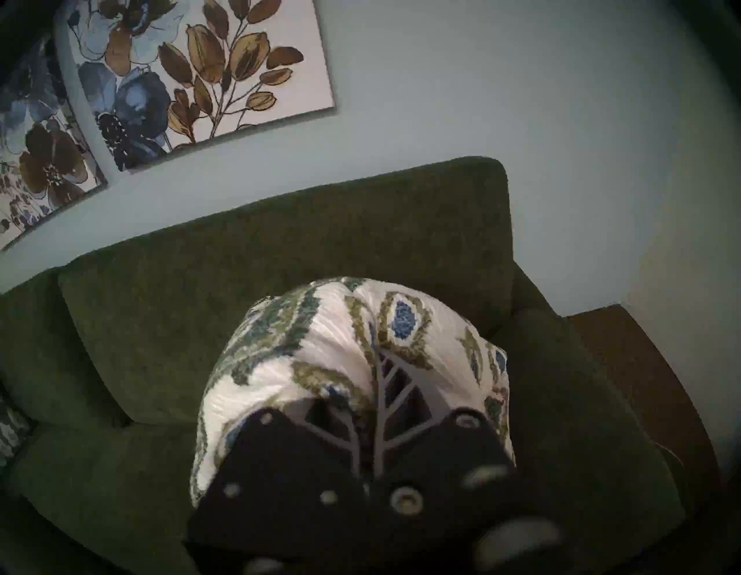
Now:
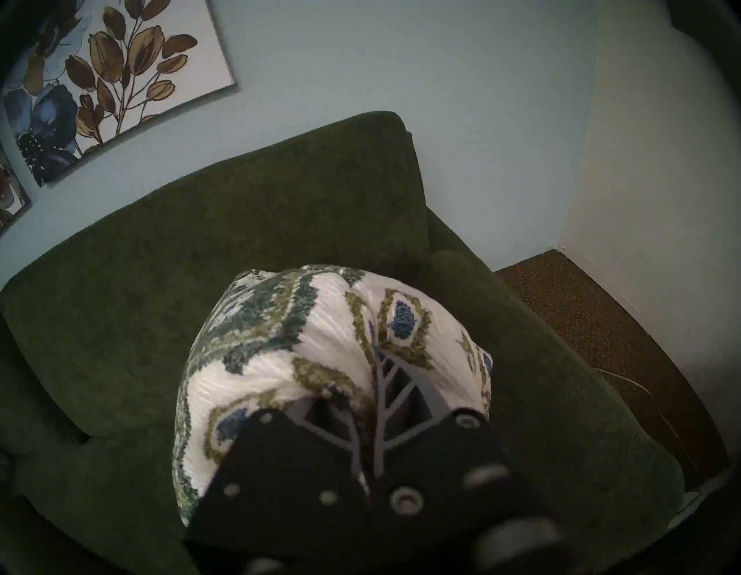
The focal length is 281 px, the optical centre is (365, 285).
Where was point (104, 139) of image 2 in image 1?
[198, 139]
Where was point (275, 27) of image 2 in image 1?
[381, 54]
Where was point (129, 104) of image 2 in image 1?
[228, 109]
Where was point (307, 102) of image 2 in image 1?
[401, 132]
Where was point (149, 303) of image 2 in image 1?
[230, 312]
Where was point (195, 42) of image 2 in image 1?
[301, 57]
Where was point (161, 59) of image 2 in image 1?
[265, 69]
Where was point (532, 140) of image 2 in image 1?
[614, 193]
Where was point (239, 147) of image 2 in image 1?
[329, 168]
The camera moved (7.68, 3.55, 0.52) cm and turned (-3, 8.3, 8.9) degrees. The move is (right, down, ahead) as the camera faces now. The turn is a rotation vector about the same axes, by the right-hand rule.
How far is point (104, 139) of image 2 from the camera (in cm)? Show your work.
In image 1: (198, 139)
Lens distortion: too large to triangulate
Depth by eye ≈ 54.8 cm
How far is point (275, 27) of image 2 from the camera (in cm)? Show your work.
In image 1: (381, 54)
Lens distortion: too large to triangulate
Depth by eye ≈ 54.6 cm
